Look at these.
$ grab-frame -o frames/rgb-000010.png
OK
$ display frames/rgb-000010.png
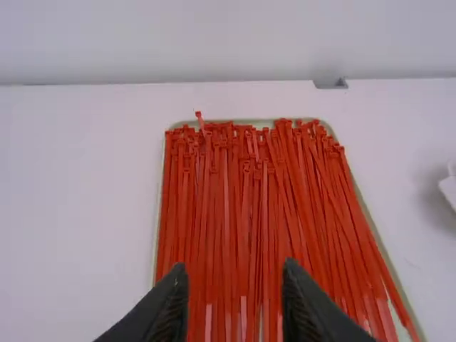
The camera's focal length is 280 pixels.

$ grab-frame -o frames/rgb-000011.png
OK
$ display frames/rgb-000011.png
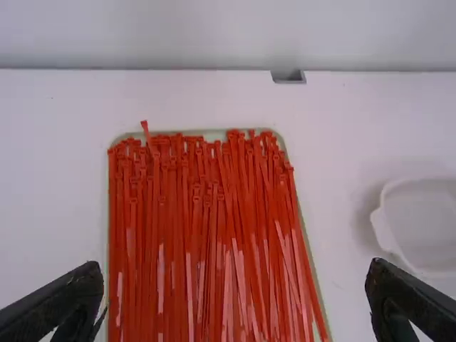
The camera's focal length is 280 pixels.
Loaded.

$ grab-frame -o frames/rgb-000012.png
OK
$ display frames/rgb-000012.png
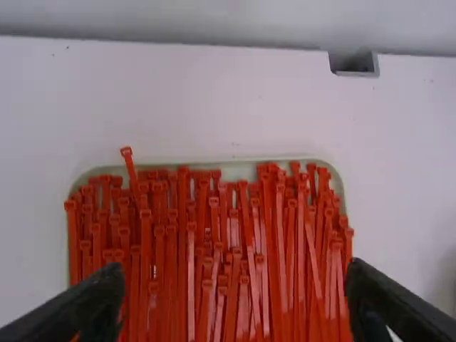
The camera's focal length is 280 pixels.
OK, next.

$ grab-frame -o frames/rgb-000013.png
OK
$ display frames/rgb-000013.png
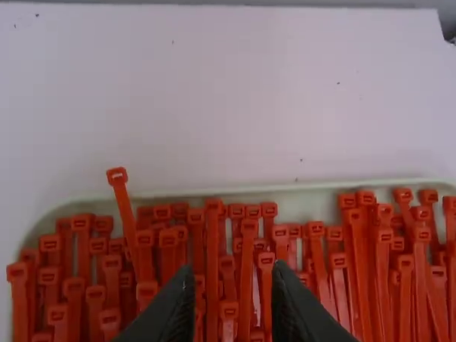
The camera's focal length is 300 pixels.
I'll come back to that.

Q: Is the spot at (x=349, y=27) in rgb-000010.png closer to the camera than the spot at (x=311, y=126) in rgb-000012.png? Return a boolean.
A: False
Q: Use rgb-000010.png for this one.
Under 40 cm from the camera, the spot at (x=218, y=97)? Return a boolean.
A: False
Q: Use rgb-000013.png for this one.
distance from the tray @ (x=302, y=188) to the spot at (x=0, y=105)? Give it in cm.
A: 18.3
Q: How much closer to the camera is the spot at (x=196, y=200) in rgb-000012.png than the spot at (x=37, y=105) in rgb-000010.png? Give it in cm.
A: 20.9
